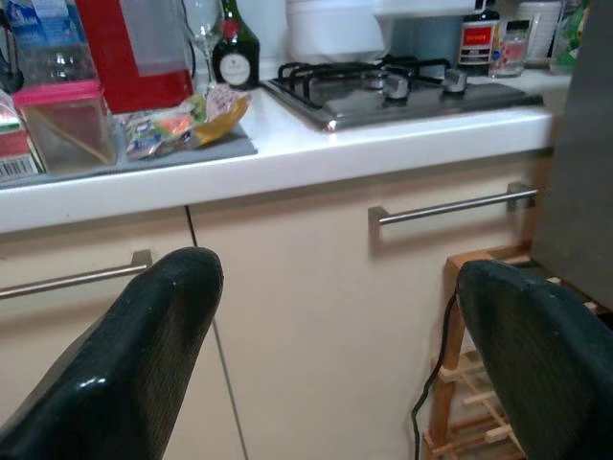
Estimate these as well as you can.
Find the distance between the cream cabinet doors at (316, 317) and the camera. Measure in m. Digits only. 0.478
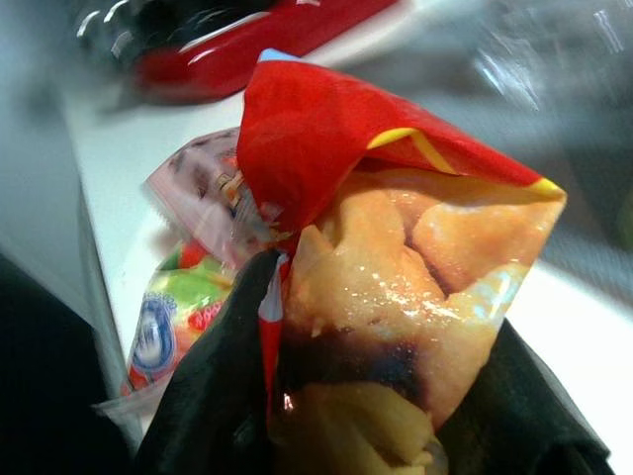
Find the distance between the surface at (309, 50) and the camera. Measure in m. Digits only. 0.324
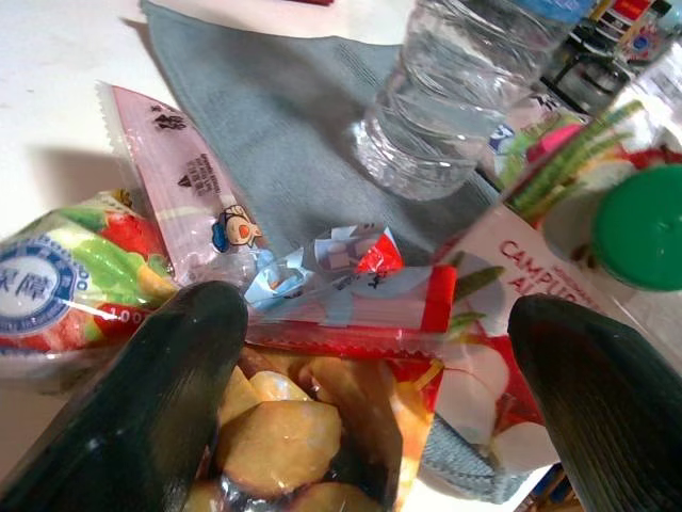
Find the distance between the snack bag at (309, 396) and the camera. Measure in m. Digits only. 0.108
